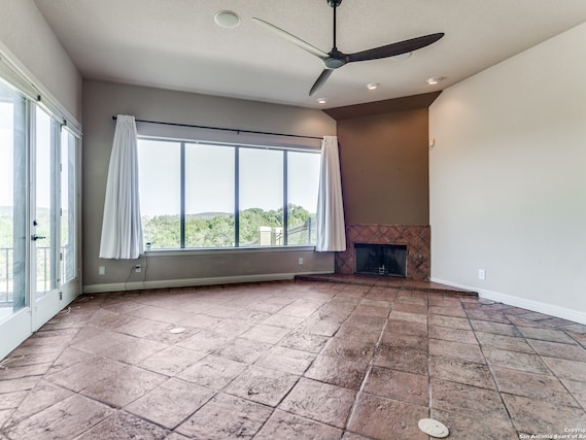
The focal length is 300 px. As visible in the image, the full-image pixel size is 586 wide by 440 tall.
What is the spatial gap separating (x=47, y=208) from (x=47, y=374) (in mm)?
1867

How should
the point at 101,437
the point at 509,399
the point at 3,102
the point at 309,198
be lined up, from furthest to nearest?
the point at 309,198 → the point at 3,102 → the point at 509,399 → the point at 101,437

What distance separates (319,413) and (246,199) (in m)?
3.90

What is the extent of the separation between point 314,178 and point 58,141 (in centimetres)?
390

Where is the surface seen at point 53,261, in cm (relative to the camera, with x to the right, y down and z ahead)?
(-271, 47, 325)

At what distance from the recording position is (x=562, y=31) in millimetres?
3414

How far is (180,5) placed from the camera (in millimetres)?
2787

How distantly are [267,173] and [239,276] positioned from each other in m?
1.87

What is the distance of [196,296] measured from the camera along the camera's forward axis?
420cm

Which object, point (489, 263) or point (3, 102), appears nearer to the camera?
point (3, 102)

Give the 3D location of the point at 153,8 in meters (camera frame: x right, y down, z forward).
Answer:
(-1.34, -2.03, 2.82)

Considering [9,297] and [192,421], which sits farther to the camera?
[9,297]

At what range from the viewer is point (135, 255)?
13.9 ft

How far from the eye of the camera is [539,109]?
12.2ft

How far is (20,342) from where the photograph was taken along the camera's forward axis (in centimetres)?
249

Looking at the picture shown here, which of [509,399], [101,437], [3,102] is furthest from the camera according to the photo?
[3,102]

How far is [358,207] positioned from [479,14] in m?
3.18

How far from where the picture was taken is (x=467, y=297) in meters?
4.41

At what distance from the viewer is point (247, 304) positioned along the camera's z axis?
12.6 feet

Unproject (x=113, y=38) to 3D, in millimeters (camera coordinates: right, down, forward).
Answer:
(-2017, -2036, 3268)

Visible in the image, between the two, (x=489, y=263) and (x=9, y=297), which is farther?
(x=489, y=263)

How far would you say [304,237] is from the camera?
221 inches

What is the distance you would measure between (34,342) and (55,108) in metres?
2.40
